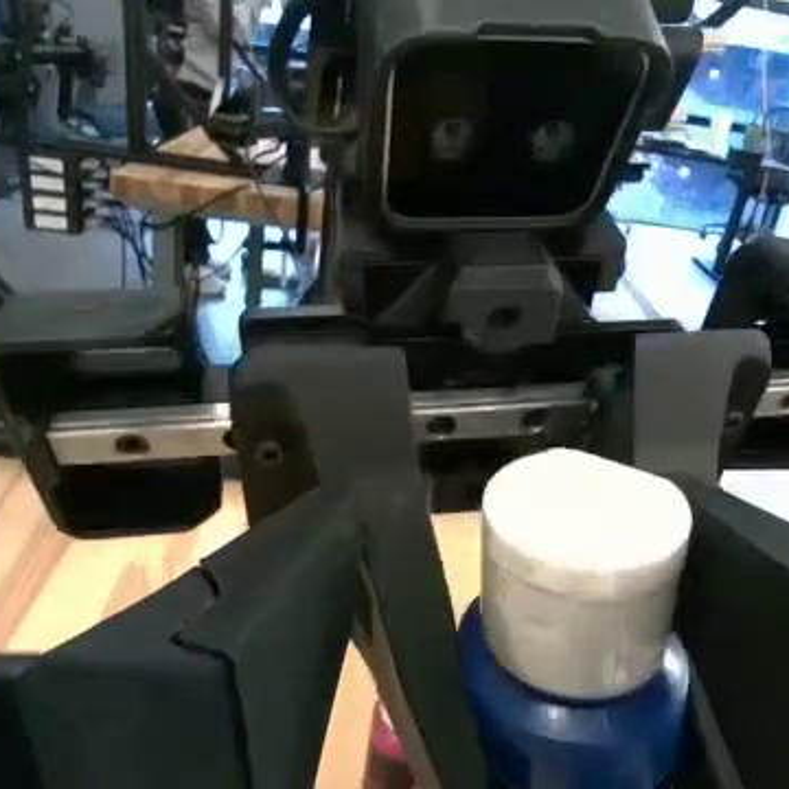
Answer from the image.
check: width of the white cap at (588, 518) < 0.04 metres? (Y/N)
Y
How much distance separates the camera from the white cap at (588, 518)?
approximately 86 millimetres
